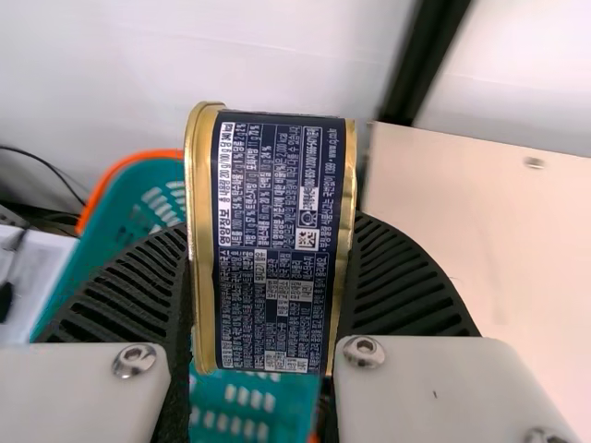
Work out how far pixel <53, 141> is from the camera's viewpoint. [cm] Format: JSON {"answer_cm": 67.6}
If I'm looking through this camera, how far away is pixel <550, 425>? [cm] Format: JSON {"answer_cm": 5.6}
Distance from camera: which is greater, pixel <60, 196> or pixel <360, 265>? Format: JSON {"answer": "pixel <60, 196>"}
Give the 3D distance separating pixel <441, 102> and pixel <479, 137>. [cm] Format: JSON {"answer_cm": 7.3}
